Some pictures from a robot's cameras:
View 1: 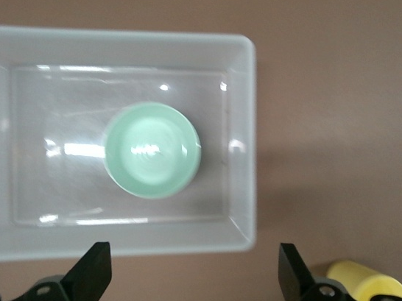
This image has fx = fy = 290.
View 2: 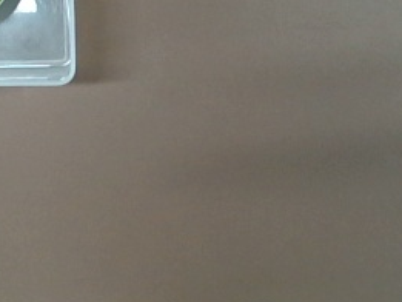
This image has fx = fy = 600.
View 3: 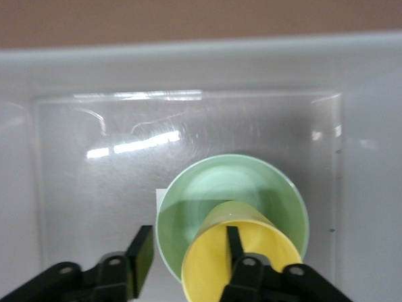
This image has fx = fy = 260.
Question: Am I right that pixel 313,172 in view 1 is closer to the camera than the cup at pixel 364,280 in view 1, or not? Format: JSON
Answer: {"answer": false}

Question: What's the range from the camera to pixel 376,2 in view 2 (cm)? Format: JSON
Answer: {"answer_cm": 62.7}

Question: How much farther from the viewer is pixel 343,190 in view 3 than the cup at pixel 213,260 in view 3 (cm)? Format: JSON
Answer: {"answer_cm": 4.7}

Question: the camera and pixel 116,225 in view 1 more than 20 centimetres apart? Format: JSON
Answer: {"answer": true}

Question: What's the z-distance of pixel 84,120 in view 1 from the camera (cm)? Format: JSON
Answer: {"answer_cm": 39.7}

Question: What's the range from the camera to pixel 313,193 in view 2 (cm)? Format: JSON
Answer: {"answer_cm": 65.4}

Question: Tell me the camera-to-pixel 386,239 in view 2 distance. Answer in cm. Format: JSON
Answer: {"answer_cm": 67.5}

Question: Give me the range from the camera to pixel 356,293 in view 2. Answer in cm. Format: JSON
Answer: {"answer_cm": 68.1}

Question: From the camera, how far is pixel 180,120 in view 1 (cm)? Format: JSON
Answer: {"answer_cm": 38.6}

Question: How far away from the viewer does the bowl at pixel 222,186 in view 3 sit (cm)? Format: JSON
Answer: {"answer_cm": 24.7}

